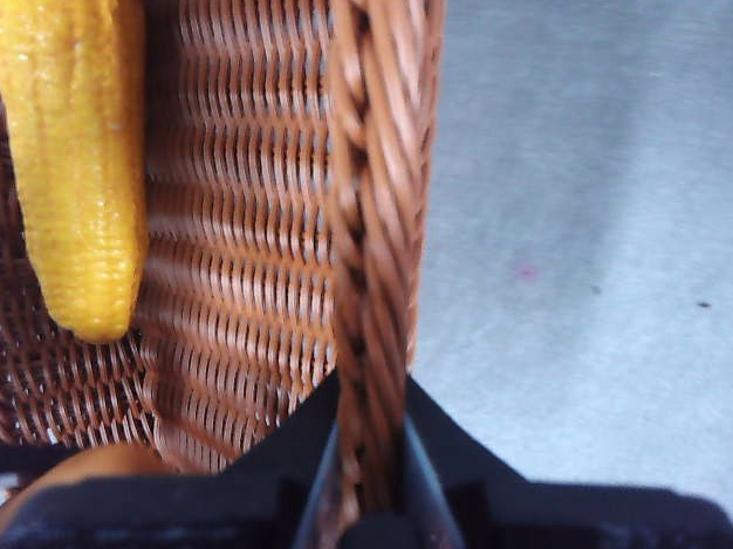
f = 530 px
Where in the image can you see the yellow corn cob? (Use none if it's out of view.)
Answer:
(73,150)
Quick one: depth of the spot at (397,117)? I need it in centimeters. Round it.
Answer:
9
